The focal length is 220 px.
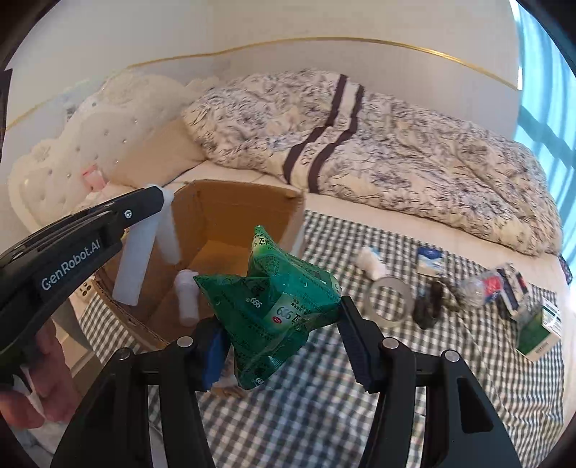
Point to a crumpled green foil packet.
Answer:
(273,298)

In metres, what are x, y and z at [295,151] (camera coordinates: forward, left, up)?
(0.621, -0.021, 0.269)

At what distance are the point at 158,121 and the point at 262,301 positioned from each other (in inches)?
50.13

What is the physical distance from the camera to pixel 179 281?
12.56 inches

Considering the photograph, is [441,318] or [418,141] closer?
[441,318]

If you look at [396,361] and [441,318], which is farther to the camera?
[441,318]

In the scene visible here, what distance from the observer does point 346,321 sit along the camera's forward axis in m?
0.093

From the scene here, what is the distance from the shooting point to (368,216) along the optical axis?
1.678ft

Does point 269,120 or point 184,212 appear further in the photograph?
point 269,120

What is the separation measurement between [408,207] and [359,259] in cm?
24.2

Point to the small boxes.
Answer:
(518, 287)

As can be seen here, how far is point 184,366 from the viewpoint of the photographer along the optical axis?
0.200ft

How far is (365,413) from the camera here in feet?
0.661

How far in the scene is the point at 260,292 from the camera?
9.1 cm

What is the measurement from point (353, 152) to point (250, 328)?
658 millimetres

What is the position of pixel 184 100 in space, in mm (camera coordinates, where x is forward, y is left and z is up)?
(1026, 614, 840)

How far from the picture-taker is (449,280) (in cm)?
34.0

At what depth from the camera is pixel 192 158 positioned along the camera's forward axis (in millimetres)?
771

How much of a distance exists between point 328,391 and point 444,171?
26.12 inches
